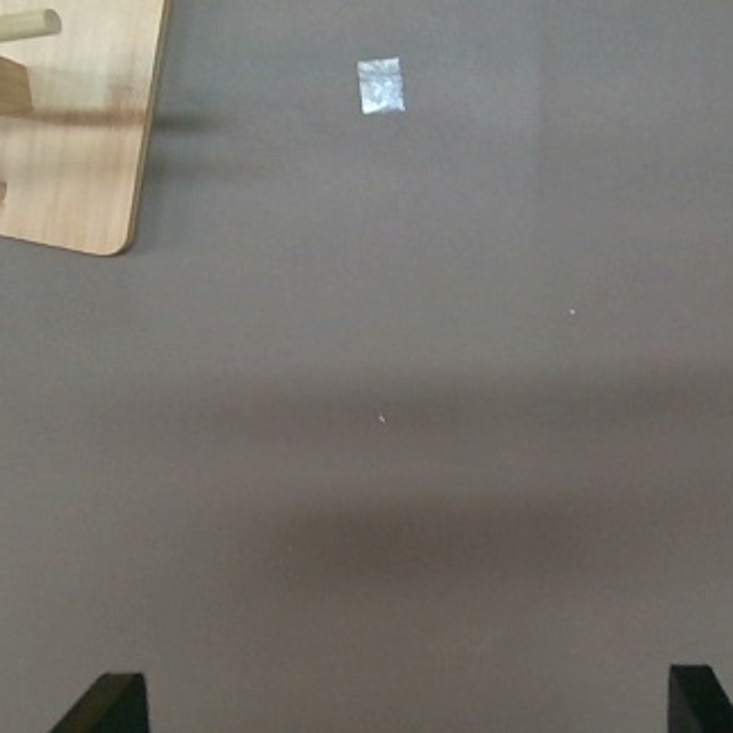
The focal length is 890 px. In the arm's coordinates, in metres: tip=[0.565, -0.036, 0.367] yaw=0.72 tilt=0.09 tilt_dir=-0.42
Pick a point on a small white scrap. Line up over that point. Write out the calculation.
Small white scrap: pixel (379, 73)
Where the gripper would land: (429, 357)
Error right in the picture: about -0.024 m
Error up in the picture: about 0.165 m
Picture right, in the arm's axes = (cos(yaw), sin(yaw)) = (cos(0.72), sin(0.72)) = (0.752, 0.659)
Picture up, in the arm's axes = (-sin(yaw), cos(yaw)) = (-0.659, 0.752)
Move = error right * picture right + error up * picture up = -0.024 * (0.752, 0.659) + 0.165 * (-0.659, 0.752) = (-0.127, 0.108) m
Goal = tip + move = (0.565, -0.036) + (-0.127, 0.108) = (0.438, 0.072) m
Distance to move = sqrt((-0.127)^2 + 0.108^2) = 0.167 m
Lined up before moving (within 0.02 m)? 0.167 >= 0.02, so no
